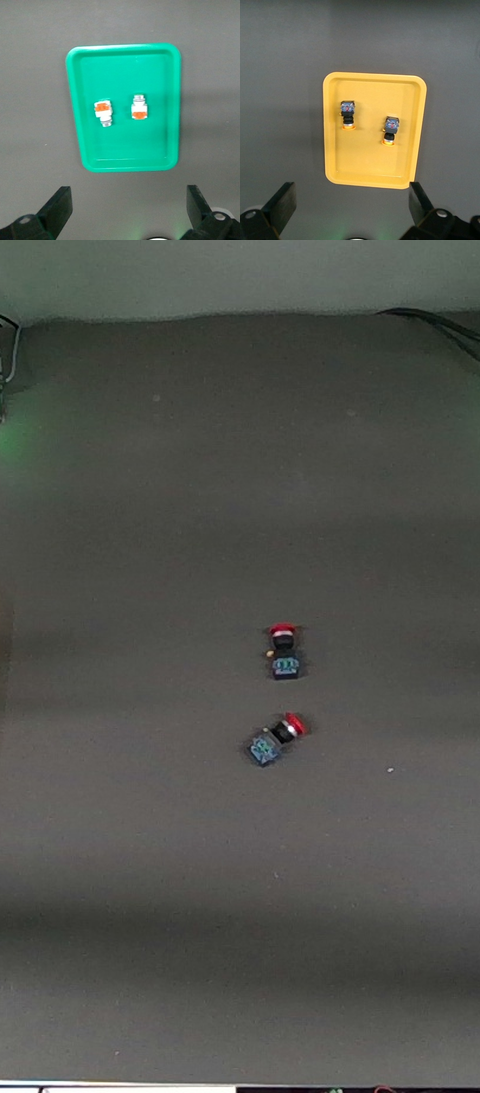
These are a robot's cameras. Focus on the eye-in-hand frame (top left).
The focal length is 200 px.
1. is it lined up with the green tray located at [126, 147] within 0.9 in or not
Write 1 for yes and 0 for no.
0
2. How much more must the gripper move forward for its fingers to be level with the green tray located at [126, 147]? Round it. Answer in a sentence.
The remaining forward travel before the fingers are even with the green tray located at [126, 147] is 39 cm.
